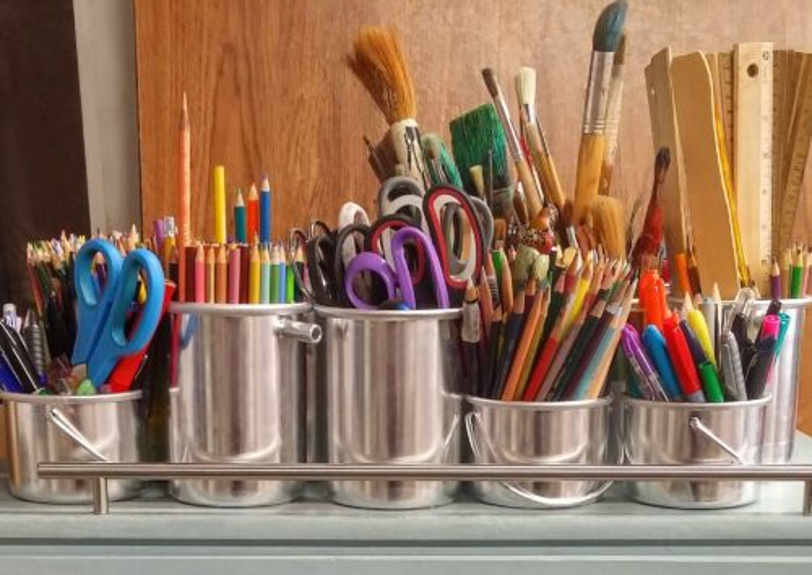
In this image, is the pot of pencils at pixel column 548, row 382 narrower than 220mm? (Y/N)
Y.
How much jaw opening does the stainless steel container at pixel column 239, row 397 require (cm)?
8.8cm.
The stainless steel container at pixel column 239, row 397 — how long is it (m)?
0.134m.
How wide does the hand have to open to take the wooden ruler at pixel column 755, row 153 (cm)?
2.6cm.
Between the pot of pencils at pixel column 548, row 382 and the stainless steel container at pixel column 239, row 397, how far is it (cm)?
20.5cm.
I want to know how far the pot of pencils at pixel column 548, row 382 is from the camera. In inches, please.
37.7in.
